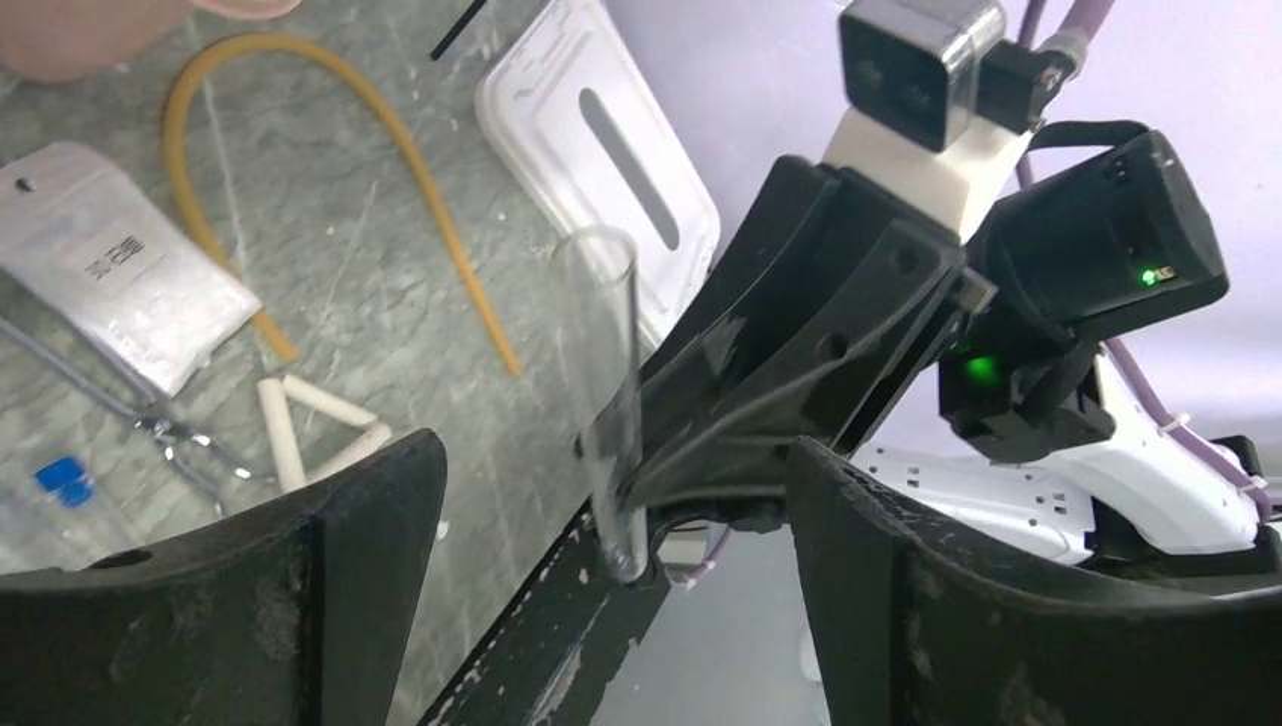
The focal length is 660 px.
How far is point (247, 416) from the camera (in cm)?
30.7
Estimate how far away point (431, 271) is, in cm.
40.7
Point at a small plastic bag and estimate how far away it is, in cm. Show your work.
Location: (114, 265)
Edges: (59, 314), (157, 209)
Size in the image = √((157 - 59)² + (314 - 209)²) = 144 px
Real size ≈ 5.7 cm
Distance from the camera = focal length × real size / size in the image = 660 × 5.7 / 144 = 26.1 cm
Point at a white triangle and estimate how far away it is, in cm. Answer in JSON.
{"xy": [318, 431], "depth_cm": 33.4}
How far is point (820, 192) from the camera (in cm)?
21.0
